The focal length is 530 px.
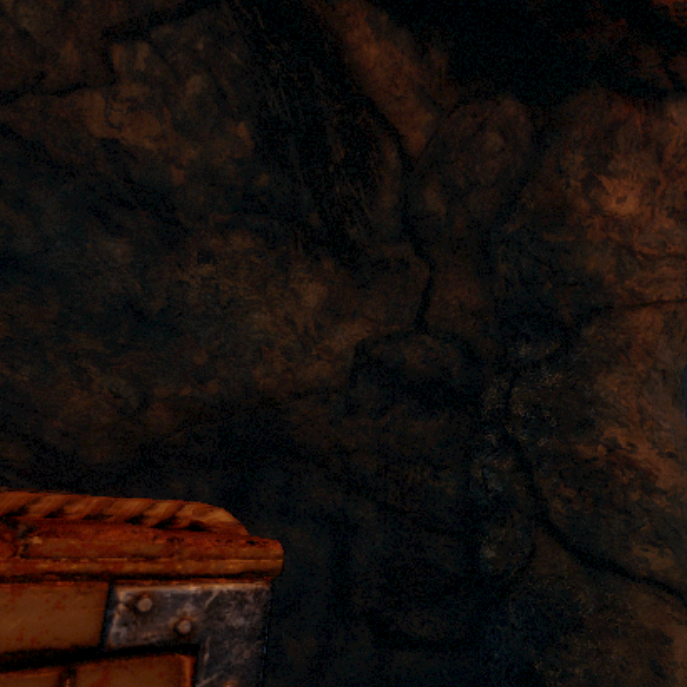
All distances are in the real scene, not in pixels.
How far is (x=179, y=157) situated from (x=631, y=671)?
487 centimetres

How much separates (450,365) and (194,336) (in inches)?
87.2

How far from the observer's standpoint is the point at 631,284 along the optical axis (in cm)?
401

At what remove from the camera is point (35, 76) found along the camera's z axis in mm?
3996

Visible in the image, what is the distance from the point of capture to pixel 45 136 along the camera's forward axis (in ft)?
13.9

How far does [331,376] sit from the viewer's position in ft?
15.2

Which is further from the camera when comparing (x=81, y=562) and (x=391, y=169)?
(x=391, y=169)

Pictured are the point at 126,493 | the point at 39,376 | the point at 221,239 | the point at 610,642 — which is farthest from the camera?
the point at 221,239

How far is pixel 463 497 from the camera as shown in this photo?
442 centimetres

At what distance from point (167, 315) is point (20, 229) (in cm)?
128

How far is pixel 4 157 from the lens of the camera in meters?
4.41

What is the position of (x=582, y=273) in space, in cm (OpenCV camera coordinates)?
(192, -54, 419)

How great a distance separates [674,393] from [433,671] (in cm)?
301

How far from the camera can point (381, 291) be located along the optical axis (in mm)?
4777

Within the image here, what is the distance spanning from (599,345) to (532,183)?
1.46m

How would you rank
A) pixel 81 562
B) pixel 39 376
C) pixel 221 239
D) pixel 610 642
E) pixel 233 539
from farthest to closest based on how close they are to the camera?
pixel 221 239
pixel 39 376
pixel 610 642
pixel 233 539
pixel 81 562

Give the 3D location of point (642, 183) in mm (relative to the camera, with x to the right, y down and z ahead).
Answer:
(2265, -1189, 3999)

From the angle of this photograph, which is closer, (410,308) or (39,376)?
(39,376)

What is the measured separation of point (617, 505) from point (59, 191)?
16.0ft

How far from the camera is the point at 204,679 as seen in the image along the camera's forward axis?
738 mm

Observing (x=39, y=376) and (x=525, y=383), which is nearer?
(x=39, y=376)

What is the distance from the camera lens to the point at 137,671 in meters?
0.72

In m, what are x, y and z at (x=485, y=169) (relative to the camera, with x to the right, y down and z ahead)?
(1.19, -1.40, 4.50)
